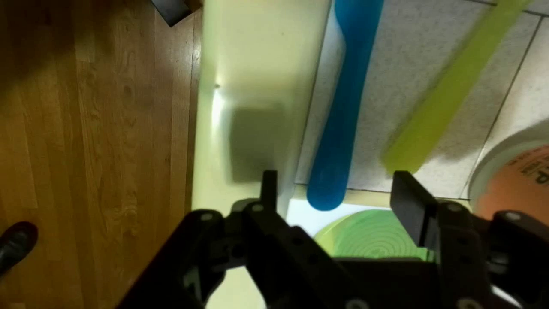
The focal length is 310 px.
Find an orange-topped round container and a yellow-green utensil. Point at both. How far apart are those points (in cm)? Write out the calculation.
Orange-topped round container: at (520, 184), depth: about 15.9 cm
Yellow-green utensil: at (450, 99), depth: about 16.9 cm
Gap in the image plane: about 5.4 cm
Depth gap = 16.9 - 15.9 = 1.0 cm
Distance = sqrt(gap in the image plane^2 + depth gap^2) = sqrt(5.4^2 + 1.0^2) = 5.5 cm
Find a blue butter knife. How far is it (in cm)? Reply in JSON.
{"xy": [349, 94], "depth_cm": 16.0}
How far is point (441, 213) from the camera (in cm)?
12.0
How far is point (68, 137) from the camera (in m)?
1.06
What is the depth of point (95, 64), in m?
0.98
